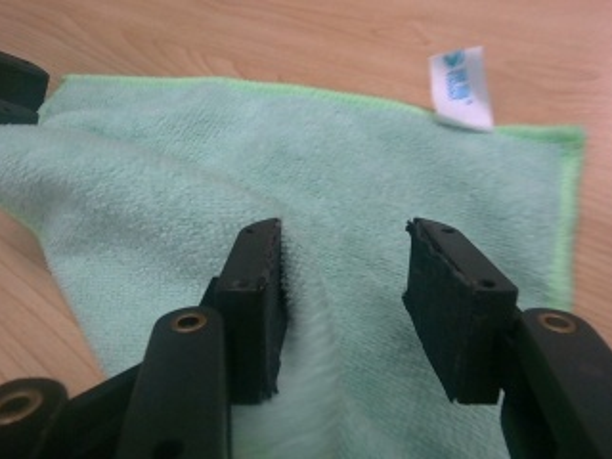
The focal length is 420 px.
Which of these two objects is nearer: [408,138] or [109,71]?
[408,138]

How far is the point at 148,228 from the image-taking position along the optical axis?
12.8 centimetres

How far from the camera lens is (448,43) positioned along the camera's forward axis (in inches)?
7.82

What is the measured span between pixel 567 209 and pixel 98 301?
15.6 cm

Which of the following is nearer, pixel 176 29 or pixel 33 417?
pixel 33 417

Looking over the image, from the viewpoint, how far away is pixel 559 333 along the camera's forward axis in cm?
6.4

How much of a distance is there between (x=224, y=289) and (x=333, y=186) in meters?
0.10

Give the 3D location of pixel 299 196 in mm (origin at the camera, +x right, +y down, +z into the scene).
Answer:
(-3, -13, 159)

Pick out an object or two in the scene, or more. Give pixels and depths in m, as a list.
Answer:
- green cloth [308, 173]: 0.165 m
- small white tag [463, 90]: 0.177 m

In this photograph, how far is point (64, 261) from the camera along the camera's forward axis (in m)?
0.15

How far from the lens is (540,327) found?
0.214 feet

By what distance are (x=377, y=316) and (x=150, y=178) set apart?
0.08 metres

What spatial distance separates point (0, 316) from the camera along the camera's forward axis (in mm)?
151

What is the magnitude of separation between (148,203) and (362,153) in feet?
0.28

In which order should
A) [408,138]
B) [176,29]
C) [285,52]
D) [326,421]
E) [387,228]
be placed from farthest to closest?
[176,29] > [285,52] > [408,138] > [387,228] > [326,421]

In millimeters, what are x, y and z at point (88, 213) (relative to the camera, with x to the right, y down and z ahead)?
(-71, -5, 137)

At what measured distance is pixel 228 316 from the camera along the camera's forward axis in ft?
0.24

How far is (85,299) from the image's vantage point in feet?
0.45
